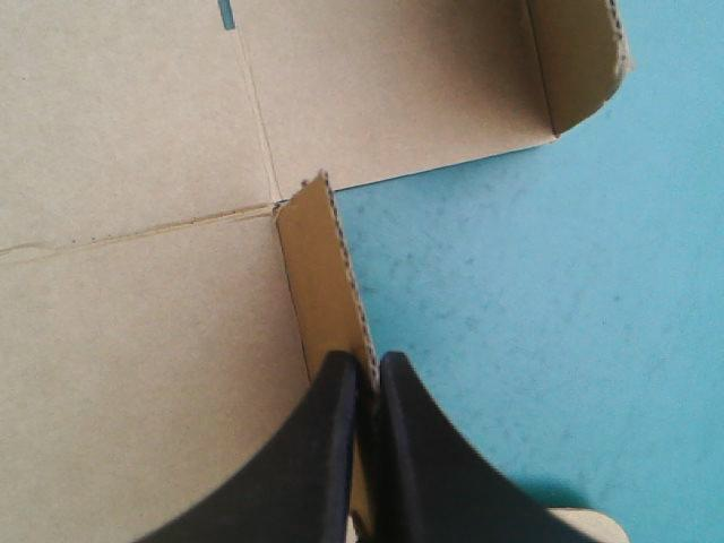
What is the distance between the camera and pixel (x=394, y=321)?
It's roughly 20.2 centimetres from the lens.
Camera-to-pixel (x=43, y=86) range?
18.7 centimetres, roughly.
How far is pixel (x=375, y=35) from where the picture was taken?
Close to 20.0 centimetres.
